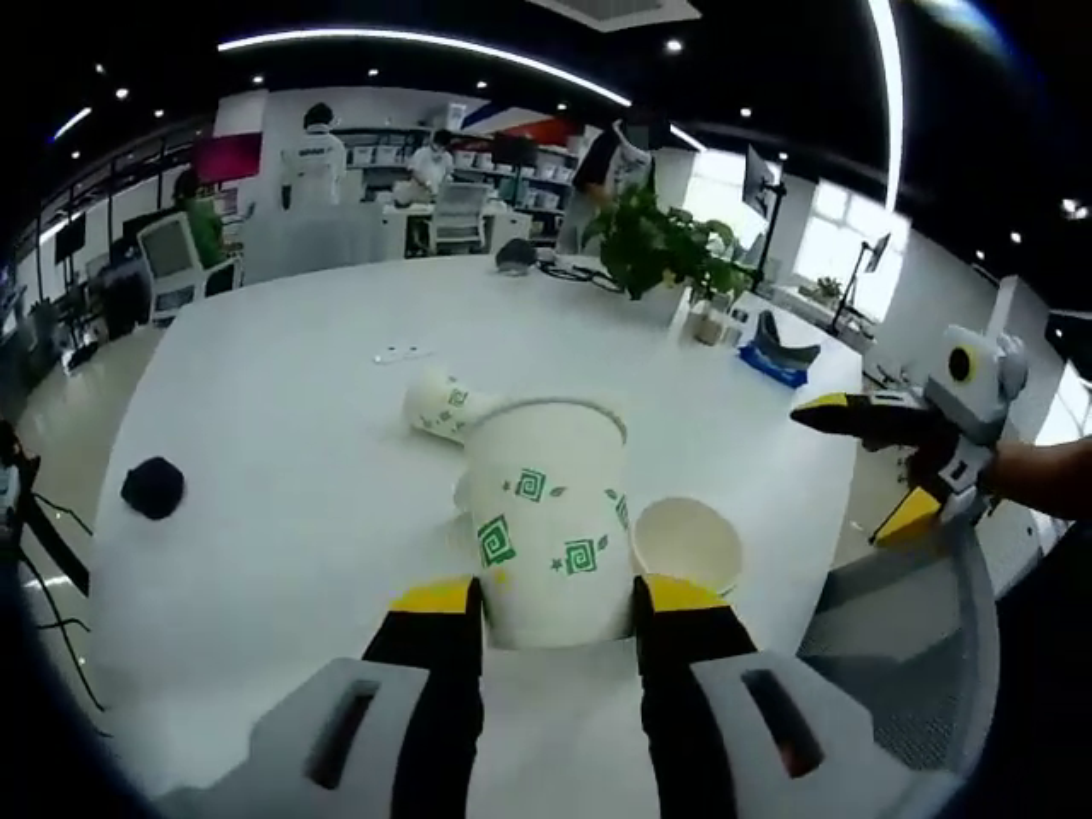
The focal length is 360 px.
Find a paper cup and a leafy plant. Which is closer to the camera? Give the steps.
Paper cup: pixel (441, 408), depth ~ 32.6 cm
Leafy plant: pixel (650, 248), depth ~ 65.9 cm
Compare the depths: 32.6 < 65.9
Closer to the camera: paper cup
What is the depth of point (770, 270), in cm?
372.9
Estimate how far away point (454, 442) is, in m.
0.362
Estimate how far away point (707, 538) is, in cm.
19.7
